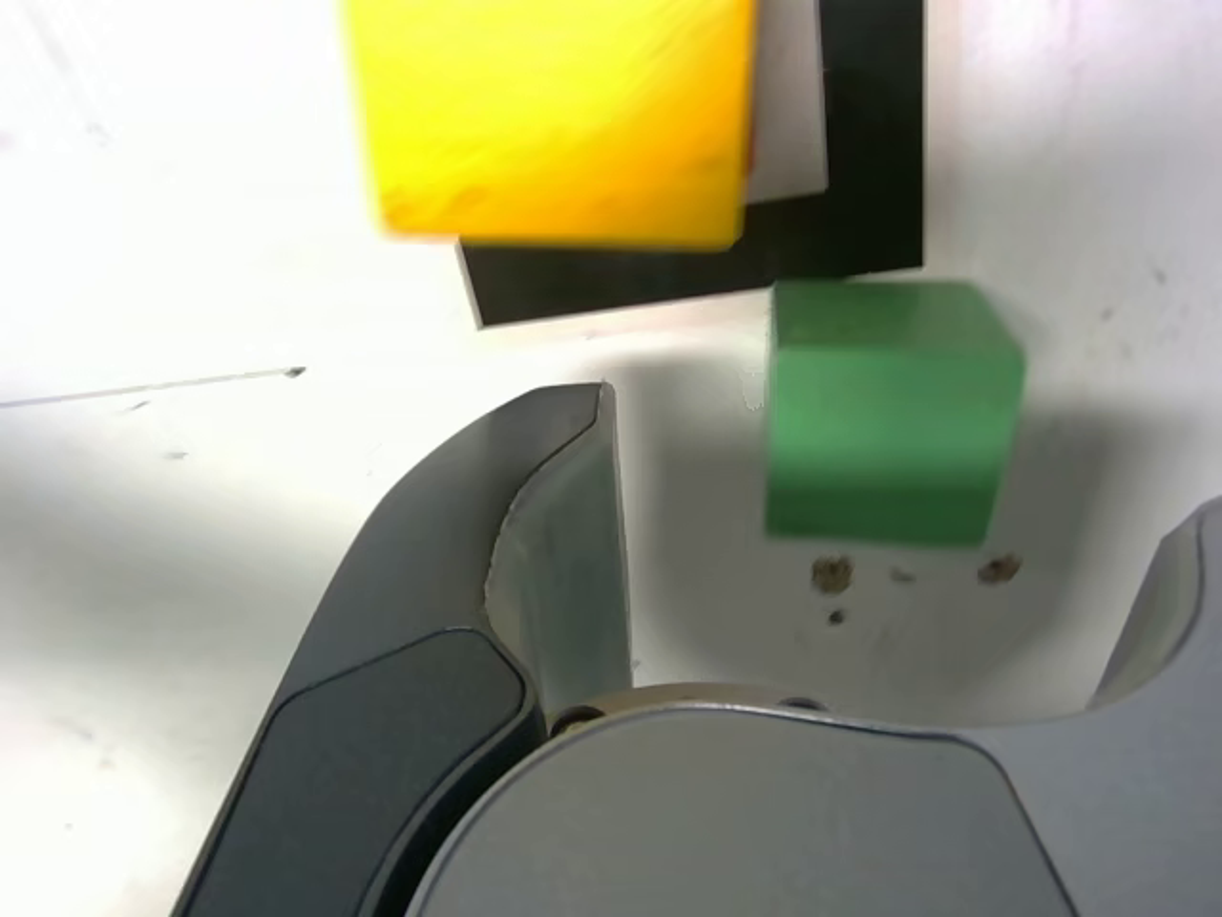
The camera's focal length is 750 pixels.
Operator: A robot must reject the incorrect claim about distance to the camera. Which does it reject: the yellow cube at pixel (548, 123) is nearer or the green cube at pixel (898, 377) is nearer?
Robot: the green cube is nearer
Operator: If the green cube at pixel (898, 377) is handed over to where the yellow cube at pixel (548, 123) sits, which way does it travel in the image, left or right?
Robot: left
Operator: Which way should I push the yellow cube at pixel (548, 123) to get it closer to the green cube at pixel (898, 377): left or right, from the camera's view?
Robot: right
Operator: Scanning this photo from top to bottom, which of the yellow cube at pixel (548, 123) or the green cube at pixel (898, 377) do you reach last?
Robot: the green cube
